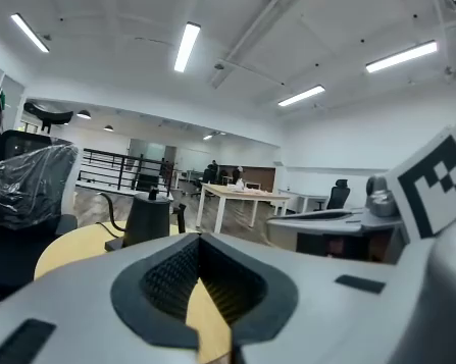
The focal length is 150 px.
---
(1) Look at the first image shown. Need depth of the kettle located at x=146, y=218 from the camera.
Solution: I'd say 0.35 metres.
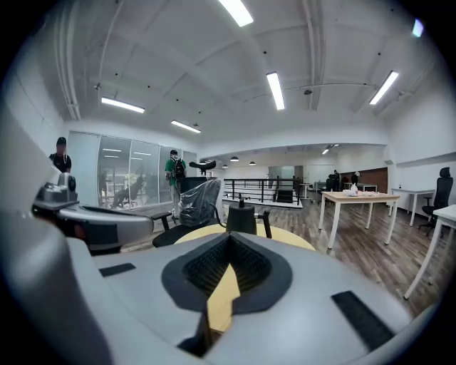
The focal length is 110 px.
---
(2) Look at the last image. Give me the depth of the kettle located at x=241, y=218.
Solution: It's 0.40 metres away.
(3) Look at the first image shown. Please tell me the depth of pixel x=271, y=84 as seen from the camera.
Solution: It's about 3.44 metres away.
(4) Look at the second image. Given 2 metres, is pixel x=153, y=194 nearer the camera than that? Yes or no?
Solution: no
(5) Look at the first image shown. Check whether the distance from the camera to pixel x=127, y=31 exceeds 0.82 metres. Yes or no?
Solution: yes
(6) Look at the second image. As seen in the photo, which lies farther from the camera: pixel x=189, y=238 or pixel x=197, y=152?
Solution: The more distant is pixel x=197, y=152.
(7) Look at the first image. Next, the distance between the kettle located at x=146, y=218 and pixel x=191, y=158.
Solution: approx 5.32 metres
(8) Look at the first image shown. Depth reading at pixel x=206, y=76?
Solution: Estimated at 3.50 metres.
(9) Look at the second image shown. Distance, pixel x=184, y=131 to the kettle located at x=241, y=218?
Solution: Close to 5.61 metres.
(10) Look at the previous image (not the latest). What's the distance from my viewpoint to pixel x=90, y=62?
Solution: Its depth is about 2.24 metres.
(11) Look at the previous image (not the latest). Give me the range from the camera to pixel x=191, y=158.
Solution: Close to 5.47 metres.
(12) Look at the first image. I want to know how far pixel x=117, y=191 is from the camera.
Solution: I'd say 3.12 metres.
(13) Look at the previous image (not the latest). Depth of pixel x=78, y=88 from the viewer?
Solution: It's about 2.28 metres away.
